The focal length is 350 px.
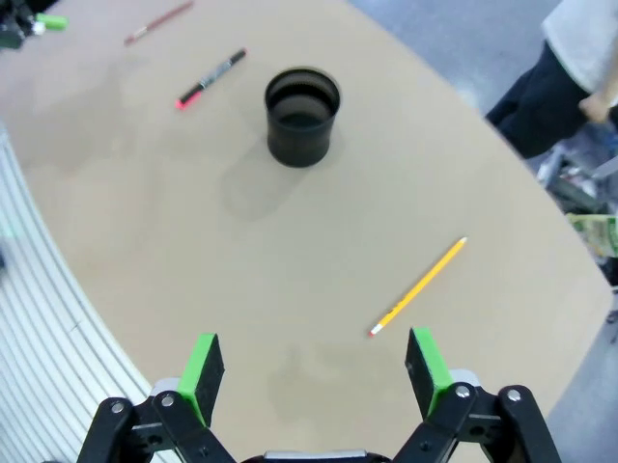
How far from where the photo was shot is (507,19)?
1.770 metres

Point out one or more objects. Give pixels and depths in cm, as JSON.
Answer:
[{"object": "yellow pencil", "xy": [419, 286], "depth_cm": 41.2}]

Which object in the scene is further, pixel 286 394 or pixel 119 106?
pixel 119 106

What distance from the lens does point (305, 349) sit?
1.297 ft

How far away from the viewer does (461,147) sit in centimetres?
46.1

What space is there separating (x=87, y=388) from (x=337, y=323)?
1.492 ft

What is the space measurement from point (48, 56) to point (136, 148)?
0.338m

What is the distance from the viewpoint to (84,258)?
0.399 m

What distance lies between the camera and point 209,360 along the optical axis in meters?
0.123

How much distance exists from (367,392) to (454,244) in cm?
21.7

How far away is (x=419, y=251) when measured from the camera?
42.7 centimetres

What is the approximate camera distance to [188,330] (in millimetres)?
392

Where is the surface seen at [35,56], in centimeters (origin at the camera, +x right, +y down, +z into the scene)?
(-53.5, -36.2, 46.0)

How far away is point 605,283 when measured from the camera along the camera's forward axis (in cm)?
43.6

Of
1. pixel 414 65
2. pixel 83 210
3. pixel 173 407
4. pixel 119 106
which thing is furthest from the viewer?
pixel 414 65

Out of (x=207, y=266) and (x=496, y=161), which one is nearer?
(x=207, y=266)

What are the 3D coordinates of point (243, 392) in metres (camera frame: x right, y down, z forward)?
(-0.076, 0.177, 0.381)

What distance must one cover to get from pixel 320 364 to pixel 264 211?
0.195 m
